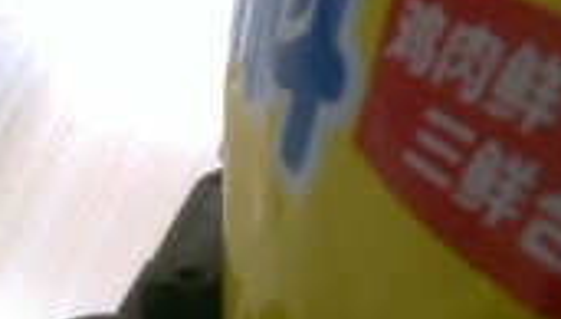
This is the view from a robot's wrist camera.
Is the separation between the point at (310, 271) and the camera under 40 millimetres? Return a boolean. False
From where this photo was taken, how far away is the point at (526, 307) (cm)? 5.2 centimetres.
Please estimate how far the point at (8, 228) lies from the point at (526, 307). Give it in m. 0.269 metres.
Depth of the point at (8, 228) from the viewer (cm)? 29.0 centimetres.
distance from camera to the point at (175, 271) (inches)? 3.6 inches.
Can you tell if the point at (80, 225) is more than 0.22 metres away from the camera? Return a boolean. True
